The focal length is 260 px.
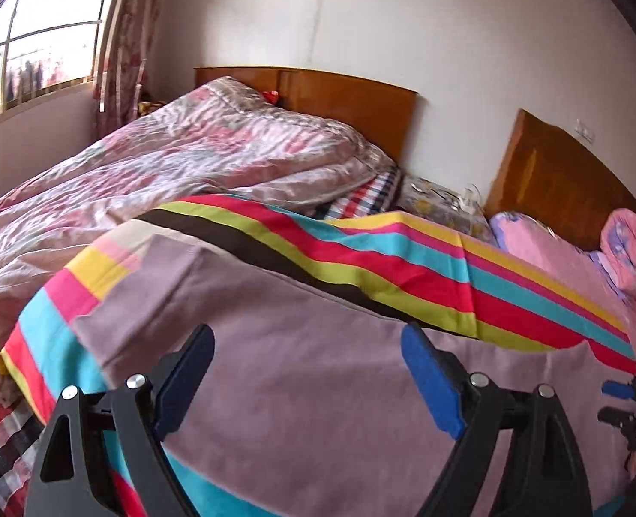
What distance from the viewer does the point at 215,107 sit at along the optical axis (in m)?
1.231

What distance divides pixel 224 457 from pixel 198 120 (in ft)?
4.893

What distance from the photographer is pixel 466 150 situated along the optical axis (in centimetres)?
129.8

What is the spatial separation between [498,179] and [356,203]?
1030 millimetres

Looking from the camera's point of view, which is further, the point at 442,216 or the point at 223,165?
the point at 442,216

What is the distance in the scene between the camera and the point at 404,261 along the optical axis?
37.3cm

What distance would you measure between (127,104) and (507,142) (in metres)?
2.506

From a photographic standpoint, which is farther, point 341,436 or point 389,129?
point 389,129

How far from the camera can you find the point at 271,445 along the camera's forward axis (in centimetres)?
14.2

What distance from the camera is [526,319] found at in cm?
31.8

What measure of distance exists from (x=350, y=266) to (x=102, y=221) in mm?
532

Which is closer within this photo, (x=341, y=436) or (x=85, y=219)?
(x=341, y=436)

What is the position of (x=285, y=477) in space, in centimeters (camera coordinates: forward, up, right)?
(12.7, -14.2, -1.9)

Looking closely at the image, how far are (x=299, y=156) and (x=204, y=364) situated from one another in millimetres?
972

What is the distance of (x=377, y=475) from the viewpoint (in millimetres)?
139

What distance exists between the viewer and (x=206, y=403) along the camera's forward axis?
14.9 centimetres

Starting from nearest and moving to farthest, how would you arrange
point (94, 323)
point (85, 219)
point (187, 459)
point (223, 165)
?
1. point (187, 459)
2. point (94, 323)
3. point (85, 219)
4. point (223, 165)

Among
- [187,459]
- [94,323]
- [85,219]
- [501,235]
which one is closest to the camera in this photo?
[187,459]

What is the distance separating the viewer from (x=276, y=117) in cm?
126.6

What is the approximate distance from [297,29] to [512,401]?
1847 mm

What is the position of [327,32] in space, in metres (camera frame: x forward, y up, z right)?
(1.151, 1.344, 0.074)

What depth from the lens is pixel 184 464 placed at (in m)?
0.118

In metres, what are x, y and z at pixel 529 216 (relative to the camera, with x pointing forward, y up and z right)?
(1.173, 0.244, 1.248)
